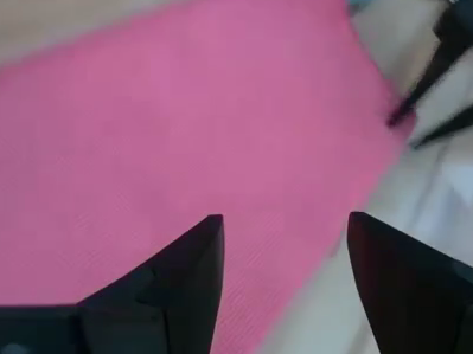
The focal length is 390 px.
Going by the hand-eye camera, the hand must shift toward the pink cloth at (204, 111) up.
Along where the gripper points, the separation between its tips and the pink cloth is 9.9 centimetres.
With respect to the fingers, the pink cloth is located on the left.
